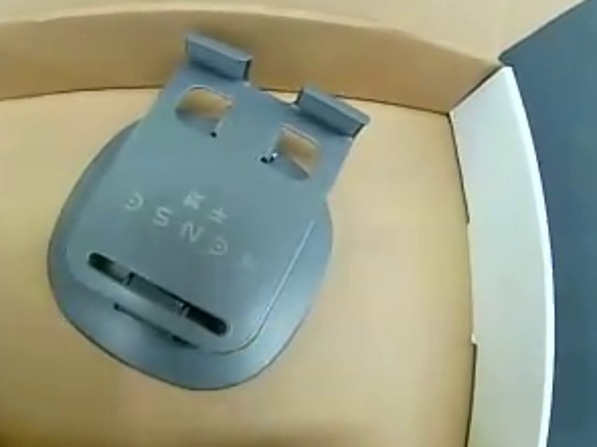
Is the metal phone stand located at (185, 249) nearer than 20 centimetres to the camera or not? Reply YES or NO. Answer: YES
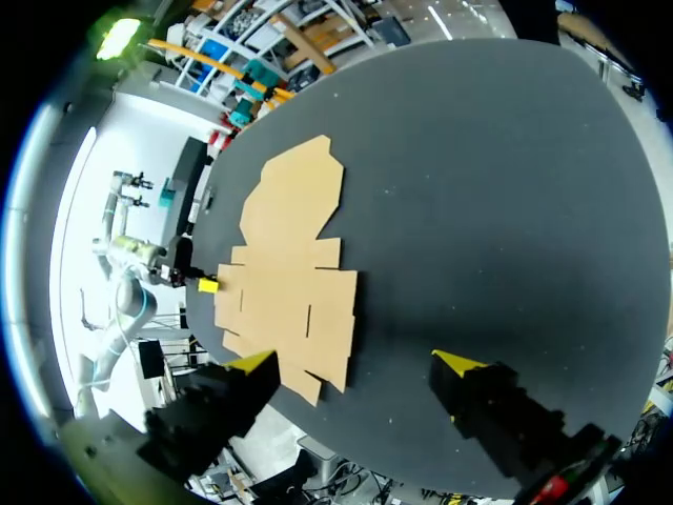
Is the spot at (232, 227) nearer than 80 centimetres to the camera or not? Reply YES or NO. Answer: YES
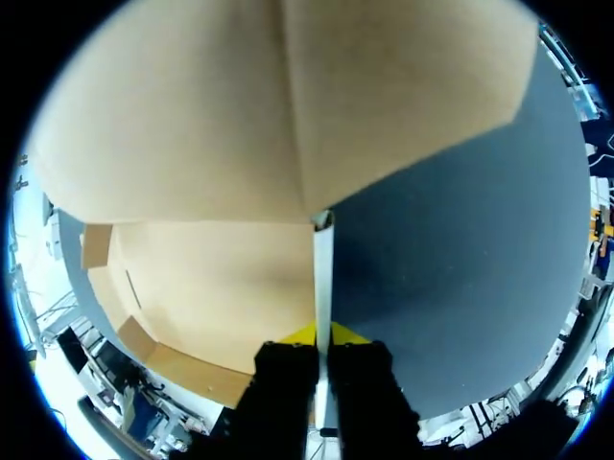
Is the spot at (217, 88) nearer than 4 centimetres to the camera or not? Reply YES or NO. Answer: NO
